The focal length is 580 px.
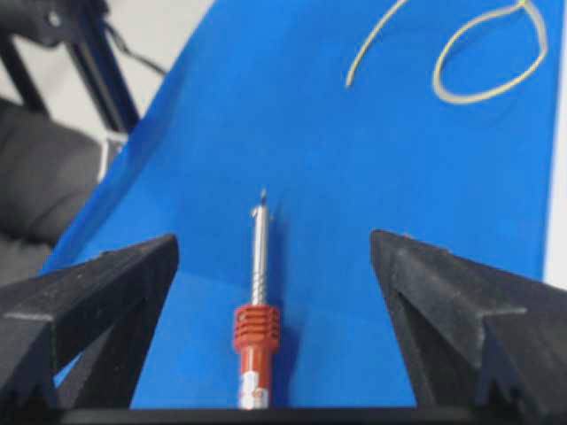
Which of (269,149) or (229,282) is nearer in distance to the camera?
(229,282)

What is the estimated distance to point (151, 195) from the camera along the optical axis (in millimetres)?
395

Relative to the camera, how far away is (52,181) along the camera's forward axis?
662 millimetres

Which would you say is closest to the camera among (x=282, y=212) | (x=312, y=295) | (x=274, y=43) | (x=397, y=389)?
(x=397, y=389)

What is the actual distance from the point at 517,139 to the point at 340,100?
127mm

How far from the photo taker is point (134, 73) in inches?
41.01

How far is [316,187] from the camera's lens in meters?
0.38

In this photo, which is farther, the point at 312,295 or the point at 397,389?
the point at 312,295

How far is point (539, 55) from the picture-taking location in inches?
16.72

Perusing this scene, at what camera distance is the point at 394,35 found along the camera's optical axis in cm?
46.6

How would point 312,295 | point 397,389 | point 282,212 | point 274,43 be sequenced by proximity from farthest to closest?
point 274,43, point 282,212, point 312,295, point 397,389

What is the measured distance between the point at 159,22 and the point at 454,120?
941 millimetres

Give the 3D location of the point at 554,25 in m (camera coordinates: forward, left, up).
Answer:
(0.444, -0.212, 0.151)

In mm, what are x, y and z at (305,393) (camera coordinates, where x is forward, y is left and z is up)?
(296, -13, -89)

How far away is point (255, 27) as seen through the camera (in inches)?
19.61

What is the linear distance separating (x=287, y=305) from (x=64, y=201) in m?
0.42

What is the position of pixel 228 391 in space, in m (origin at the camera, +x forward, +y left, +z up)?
(0.302, 0.027, -0.090)

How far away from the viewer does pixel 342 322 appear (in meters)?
0.32

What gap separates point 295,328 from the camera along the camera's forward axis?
320 mm

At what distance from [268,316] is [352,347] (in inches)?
1.90

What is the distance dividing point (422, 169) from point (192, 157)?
16.0 centimetres

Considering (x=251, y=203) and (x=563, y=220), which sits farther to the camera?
(x=251, y=203)

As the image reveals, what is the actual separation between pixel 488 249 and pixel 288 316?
12.3cm
